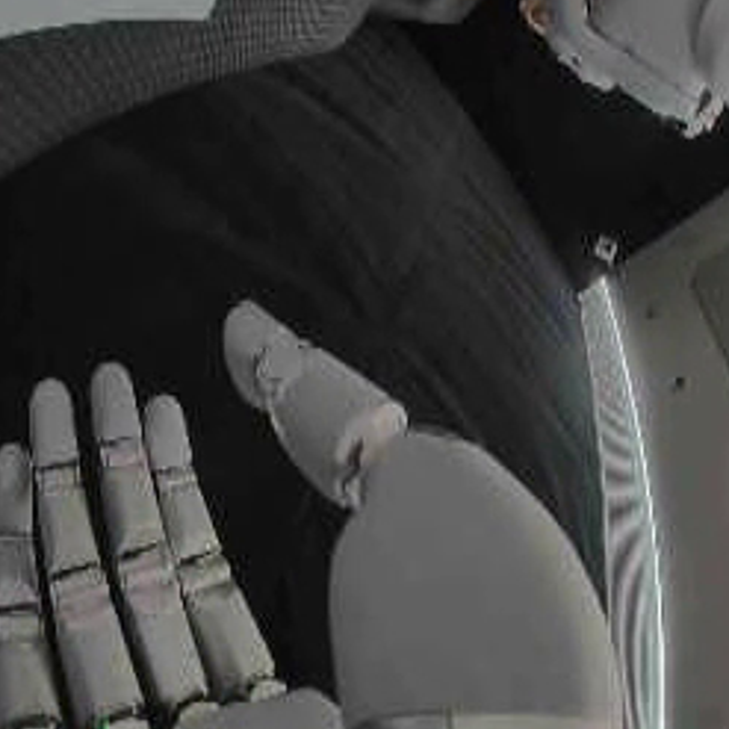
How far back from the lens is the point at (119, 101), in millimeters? ~243 mm
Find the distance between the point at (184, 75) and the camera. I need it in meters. ~0.303 m
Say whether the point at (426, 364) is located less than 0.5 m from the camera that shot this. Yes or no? No
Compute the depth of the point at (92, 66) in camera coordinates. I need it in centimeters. ~19.2 cm
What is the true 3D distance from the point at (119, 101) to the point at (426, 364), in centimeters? ~83.0 cm
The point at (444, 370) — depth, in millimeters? ~1040 mm
